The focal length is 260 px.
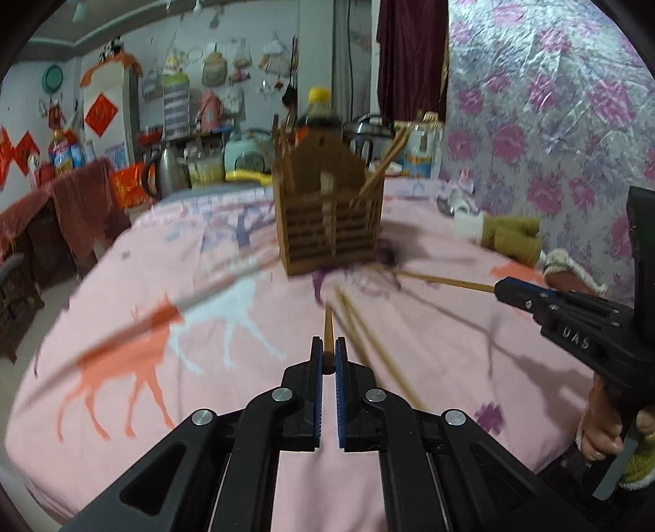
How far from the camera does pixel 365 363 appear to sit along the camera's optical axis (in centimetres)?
23.4

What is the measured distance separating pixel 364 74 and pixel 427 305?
251.5cm

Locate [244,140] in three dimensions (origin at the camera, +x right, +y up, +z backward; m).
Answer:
(-0.325, 0.499, -0.889)

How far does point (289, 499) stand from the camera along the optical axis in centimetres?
12.2

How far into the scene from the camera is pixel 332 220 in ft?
1.117

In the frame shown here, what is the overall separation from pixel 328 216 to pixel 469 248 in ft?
0.903

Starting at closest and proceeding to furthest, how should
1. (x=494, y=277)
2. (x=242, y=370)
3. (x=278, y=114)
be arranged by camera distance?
(x=242, y=370) < (x=494, y=277) < (x=278, y=114)

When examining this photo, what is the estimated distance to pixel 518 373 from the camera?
204mm

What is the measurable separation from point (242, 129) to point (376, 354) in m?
2.538

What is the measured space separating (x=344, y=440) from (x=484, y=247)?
475 millimetres

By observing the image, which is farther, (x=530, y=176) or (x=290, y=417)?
(x=530, y=176)

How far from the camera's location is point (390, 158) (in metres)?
0.308

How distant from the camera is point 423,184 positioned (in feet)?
2.528

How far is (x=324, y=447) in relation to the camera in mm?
161

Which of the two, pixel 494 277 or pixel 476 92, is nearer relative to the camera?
pixel 494 277

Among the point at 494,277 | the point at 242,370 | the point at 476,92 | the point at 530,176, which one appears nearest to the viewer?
the point at 242,370

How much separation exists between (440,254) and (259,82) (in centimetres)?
245.4

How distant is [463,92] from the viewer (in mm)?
593

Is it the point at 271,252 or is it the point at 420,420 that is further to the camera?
the point at 271,252

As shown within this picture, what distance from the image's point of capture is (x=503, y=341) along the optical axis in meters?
0.245

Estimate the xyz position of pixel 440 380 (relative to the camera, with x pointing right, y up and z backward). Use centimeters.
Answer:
(10.8, -10.8, -21.0)

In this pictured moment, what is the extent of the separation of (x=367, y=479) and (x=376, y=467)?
0.013 m

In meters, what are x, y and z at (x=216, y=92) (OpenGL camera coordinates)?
(-1.029, 1.640, -1.829)
